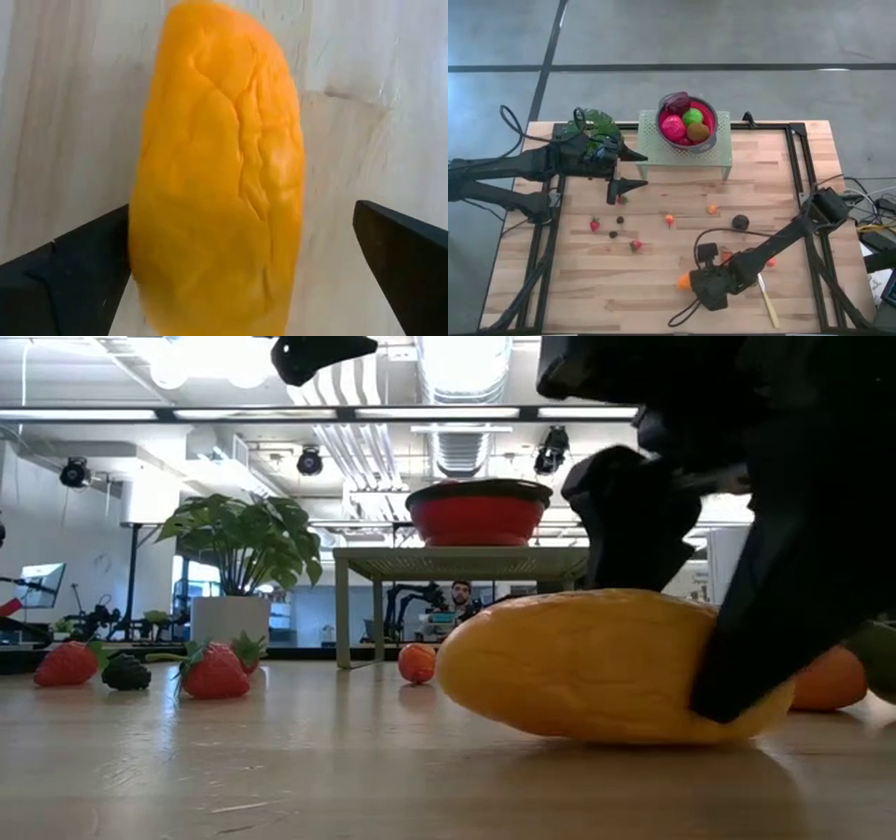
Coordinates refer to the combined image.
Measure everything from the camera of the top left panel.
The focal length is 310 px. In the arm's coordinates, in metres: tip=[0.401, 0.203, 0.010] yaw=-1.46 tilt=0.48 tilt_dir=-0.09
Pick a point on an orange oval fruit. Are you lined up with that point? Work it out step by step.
Orange oval fruit: at (220, 168)
Spot straight below the gripper: (256, 217)
Offset right in the picture ≈ -0.016 m
Offset up in the picture ≈ 0.014 m
Picture right, in the arm's axes = (cos(yaw), sin(yaw)) = (cos(-1.46), sin(-1.46)) = (0.111, -0.994)
Picture up, in the arm's axes = (-sin(yaw), cos(yaw)) = (0.994, 0.111)
Move = offset right × picture right + offset up × picture up = -0.016 × (0.111, -0.994) + 0.014 × (0.994, 0.111) = (0.012, 0.017) m
New position = tip + move = (0.401, 0.203) + (0.012, 0.017) = (0.413, 0.220) m
Length of the move = √(0.012² + 0.017²) = 0.021 m
Lined up (within 0.02 m)? 0.021 ≥ 0.02, so no
